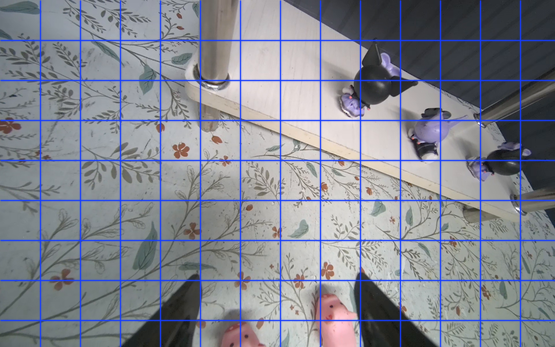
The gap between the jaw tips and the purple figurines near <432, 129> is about 24.4 centimetres.
